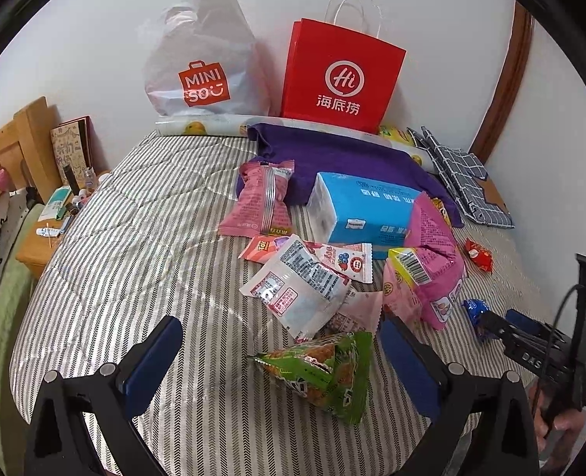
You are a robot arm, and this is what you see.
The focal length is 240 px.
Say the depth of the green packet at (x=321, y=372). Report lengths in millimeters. Depth: 118 millimeters.
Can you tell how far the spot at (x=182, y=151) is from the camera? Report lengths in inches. That's 14.2 inches.
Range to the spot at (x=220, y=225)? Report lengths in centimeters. About 22.9 centimeters.
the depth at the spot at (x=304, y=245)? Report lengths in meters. 0.197 meters from the camera.
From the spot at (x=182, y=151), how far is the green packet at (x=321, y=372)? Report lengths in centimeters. It's about 39.1 centimeters.
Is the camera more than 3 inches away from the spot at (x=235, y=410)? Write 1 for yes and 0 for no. 1
